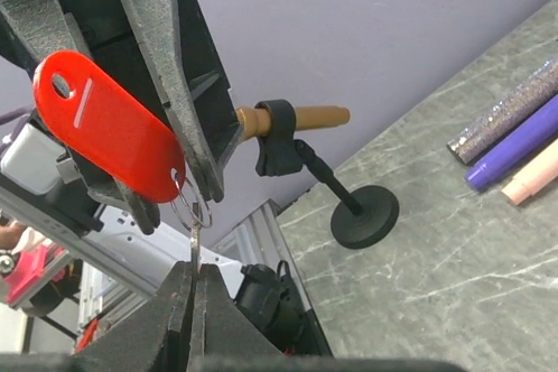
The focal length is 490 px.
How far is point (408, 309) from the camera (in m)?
0.61
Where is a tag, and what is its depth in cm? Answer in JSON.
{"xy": [103, 123], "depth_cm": 14.0}
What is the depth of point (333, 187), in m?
0.70
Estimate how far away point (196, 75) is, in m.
0.19
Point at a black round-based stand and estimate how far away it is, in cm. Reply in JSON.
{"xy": [360, 226], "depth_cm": 73.0}
